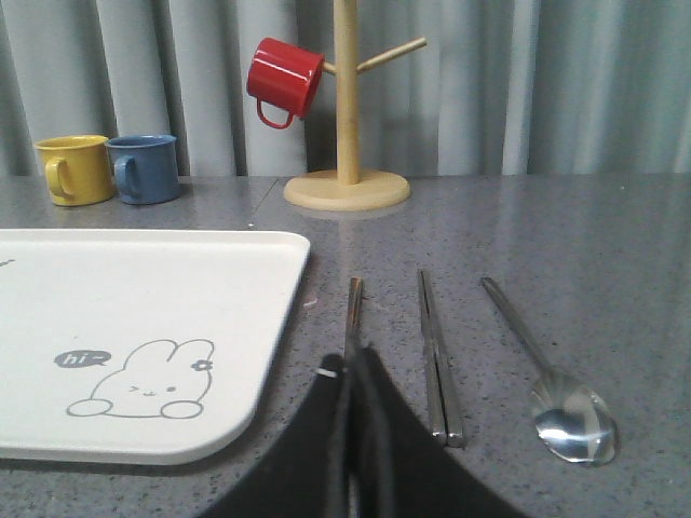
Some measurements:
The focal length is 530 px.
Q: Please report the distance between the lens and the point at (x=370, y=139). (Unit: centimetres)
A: 70.6 cm
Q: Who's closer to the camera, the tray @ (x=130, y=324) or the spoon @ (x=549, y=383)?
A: The spoon
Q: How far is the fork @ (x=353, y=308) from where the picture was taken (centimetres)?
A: 35.8 cm
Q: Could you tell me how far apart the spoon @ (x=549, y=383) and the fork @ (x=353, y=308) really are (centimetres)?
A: 13.1 cm
